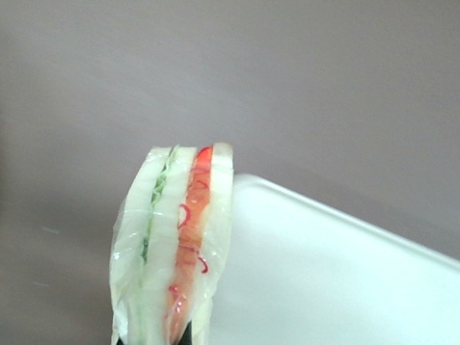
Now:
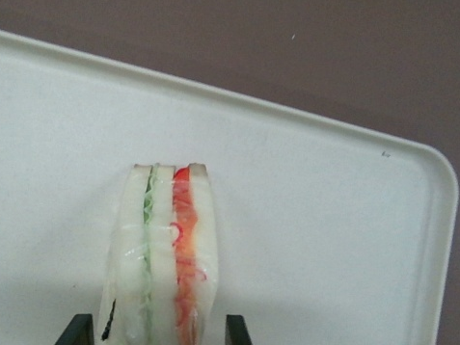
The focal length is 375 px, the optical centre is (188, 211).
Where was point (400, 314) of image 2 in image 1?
out of view
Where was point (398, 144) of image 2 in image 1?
out of view
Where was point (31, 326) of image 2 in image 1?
out of view
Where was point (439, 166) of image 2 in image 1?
out of view
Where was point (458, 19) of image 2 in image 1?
out of view
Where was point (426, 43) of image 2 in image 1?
out of view
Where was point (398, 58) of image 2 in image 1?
out of view
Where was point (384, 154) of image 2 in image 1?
out of view
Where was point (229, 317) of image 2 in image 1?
on the gripper
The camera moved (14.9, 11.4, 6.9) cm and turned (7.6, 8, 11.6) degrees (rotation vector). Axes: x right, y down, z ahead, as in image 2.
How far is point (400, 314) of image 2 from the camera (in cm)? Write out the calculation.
Same point in image 1: out of view, so can't triangulate
Depth ≈ 26.5 cm
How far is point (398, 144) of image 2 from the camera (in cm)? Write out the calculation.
Same point in image 1: out of view, so can't triangulate
Depth ≈ 26.4 cm
